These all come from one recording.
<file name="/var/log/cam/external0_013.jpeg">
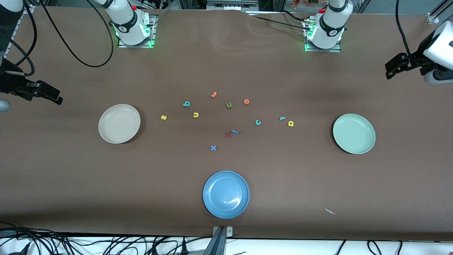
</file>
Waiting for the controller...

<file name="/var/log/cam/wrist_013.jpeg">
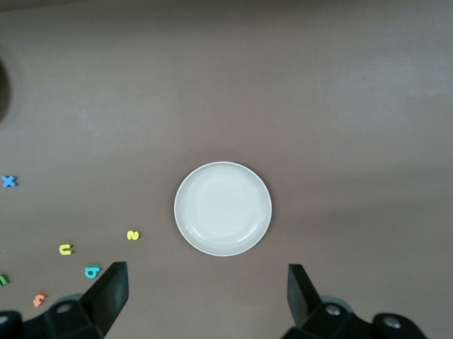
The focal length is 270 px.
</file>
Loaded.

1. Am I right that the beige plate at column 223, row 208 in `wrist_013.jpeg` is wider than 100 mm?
yes
